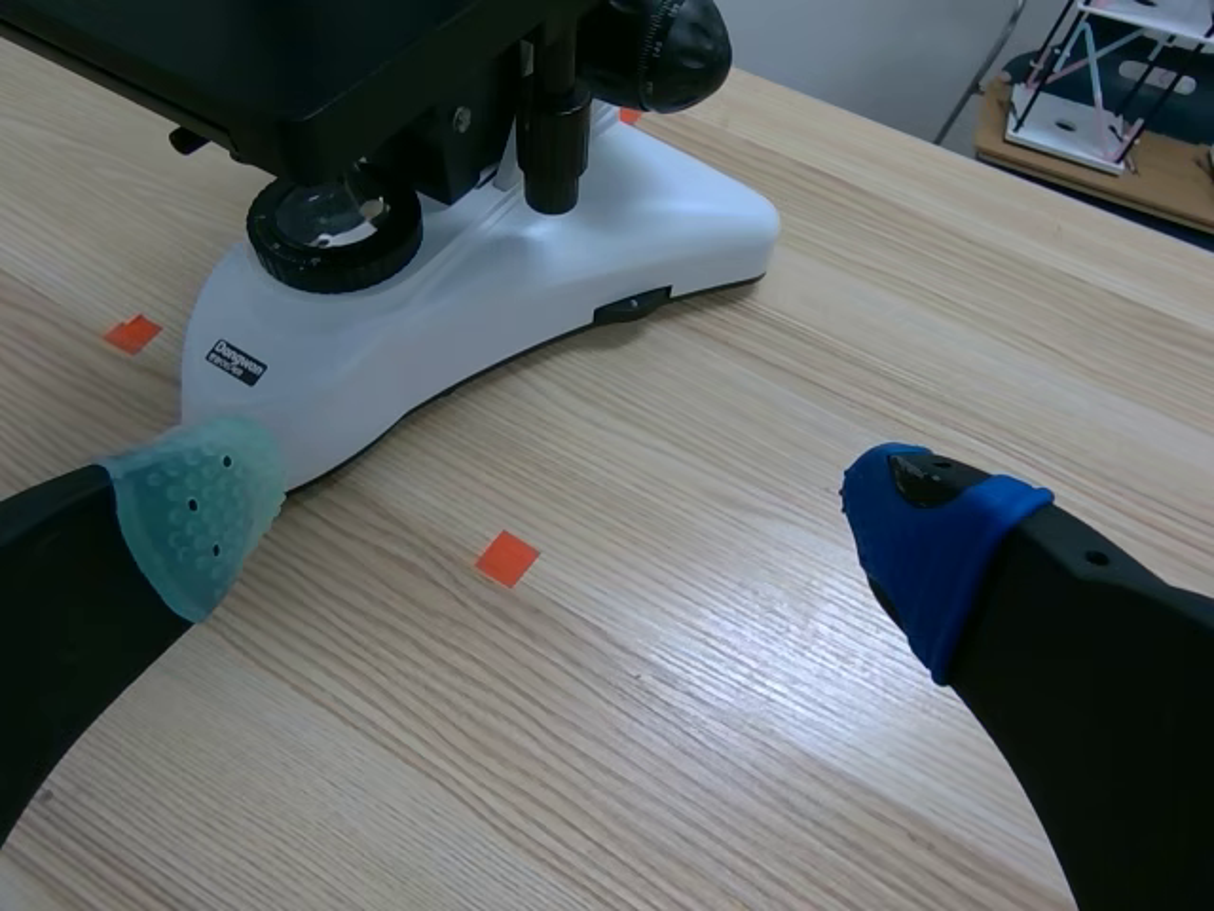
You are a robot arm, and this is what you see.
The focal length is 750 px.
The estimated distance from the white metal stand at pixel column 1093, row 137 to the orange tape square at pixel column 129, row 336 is 1159 millimeters.
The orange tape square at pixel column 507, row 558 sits 304 millimeters from the camera.
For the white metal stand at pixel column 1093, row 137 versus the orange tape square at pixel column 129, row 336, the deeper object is the white metal stand.
